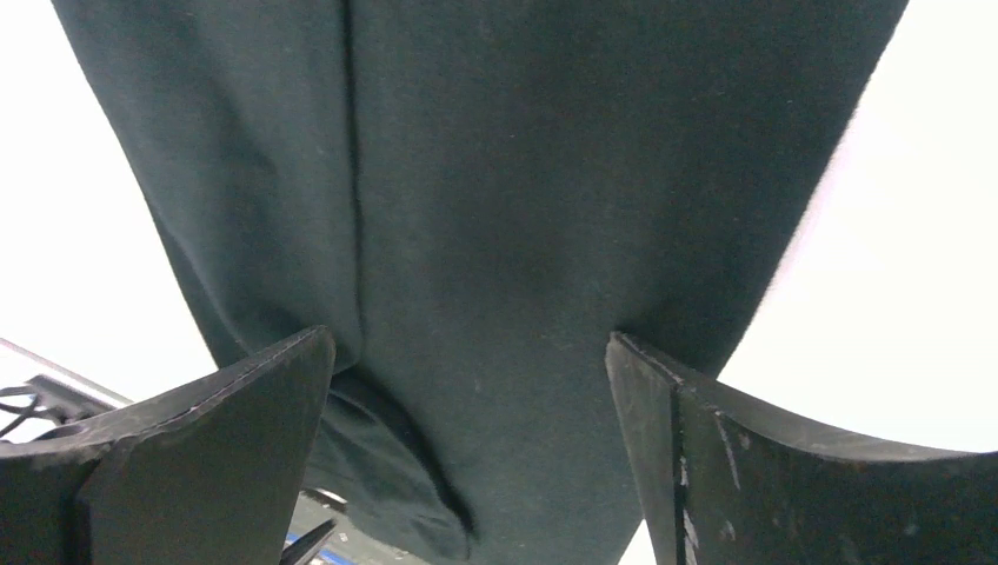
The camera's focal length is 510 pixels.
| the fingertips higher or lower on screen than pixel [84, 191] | Lower. |
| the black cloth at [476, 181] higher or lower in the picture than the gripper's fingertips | Higher. |
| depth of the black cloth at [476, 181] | 0.14 m. |
